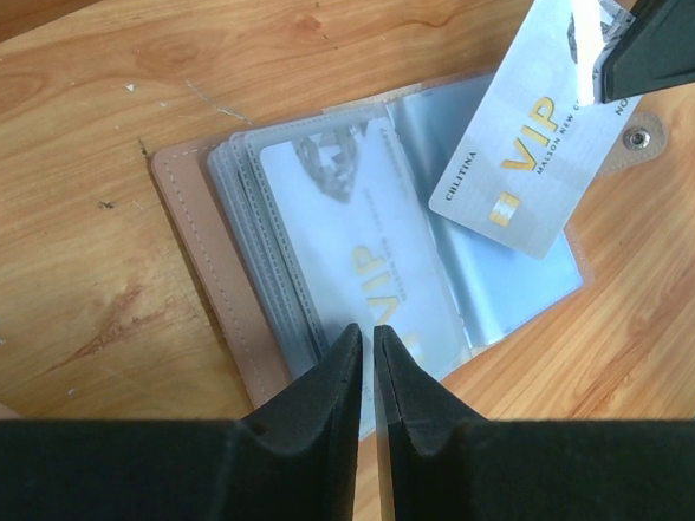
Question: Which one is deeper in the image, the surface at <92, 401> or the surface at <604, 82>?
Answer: surface at <604, 82>

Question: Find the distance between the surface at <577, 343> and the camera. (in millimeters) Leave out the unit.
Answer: 234

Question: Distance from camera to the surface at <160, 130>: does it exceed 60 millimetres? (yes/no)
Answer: Yes.

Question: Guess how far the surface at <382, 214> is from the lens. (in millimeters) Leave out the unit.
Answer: 165

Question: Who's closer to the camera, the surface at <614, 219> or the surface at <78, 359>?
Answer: surface at <78, 359>

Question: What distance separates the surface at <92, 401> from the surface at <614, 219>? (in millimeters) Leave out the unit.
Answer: 245

